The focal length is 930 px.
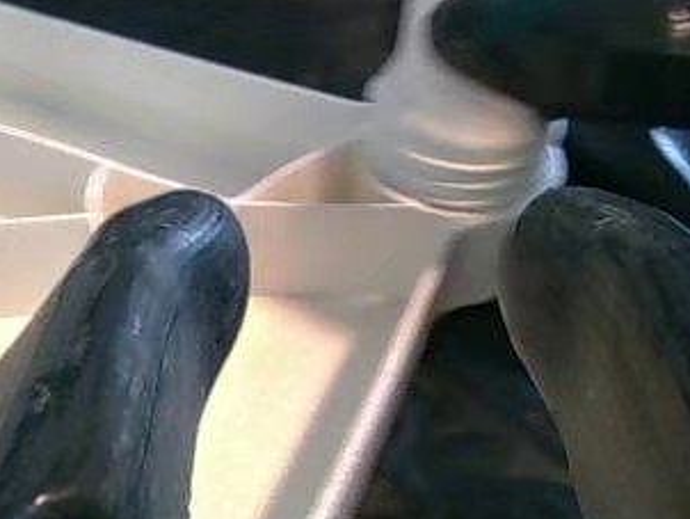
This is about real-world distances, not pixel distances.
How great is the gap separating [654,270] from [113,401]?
1.74 inches

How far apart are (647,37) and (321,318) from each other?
0.098m

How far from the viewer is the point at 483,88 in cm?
20.3

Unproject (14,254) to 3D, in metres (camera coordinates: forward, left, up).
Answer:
(0.199, 0.072, 0.001)

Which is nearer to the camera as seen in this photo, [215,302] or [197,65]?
[215,302]

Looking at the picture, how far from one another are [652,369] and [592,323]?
1.2 centimetres

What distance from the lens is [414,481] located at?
209 mm

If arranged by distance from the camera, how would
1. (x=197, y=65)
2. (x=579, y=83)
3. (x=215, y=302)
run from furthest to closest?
(x=197, y=65) > (x=579, y=83) > (x=215, y=302)

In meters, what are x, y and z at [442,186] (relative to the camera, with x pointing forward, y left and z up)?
(0.221, -0.023, 0.018)

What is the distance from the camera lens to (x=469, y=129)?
21.2 centimetres

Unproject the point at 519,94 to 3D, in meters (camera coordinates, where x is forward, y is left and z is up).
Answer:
(0.197, -0.038, 0.036)

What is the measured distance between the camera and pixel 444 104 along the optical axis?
8.30 inches

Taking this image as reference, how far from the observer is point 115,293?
0.242 ft

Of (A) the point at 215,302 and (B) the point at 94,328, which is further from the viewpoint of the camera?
(A) the point at 215,302

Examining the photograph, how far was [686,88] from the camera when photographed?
179 mm

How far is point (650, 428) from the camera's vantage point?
7.2 cm

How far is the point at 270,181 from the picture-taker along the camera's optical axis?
22.3cm

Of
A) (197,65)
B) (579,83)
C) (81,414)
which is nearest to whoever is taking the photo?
(81,414)

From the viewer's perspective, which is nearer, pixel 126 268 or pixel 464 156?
pixel 126 268

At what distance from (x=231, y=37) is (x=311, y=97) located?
0.078 m

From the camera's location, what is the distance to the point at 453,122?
0.696ft

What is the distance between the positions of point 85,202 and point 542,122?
0.112m

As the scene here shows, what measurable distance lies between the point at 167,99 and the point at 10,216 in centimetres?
5.5
